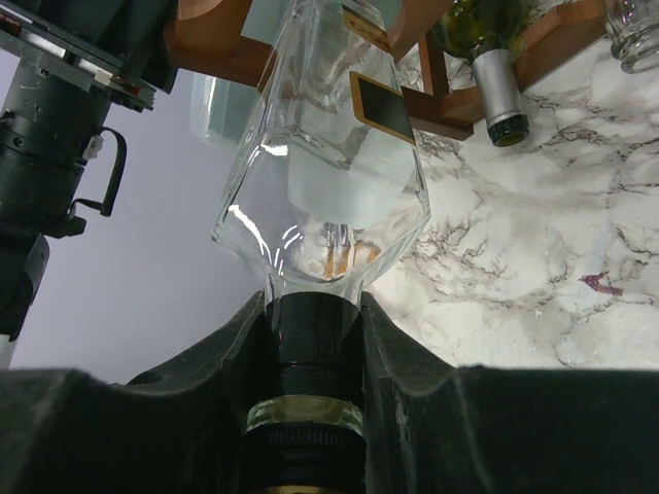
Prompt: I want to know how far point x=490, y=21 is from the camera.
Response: about 12.0 in

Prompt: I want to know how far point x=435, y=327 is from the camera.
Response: about 15.9 in

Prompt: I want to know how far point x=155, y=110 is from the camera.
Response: about 24.5 in

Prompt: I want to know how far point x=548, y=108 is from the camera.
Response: about 12.1 in

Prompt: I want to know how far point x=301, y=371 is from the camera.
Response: about 4.2 in

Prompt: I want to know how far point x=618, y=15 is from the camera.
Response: about 8.9 in

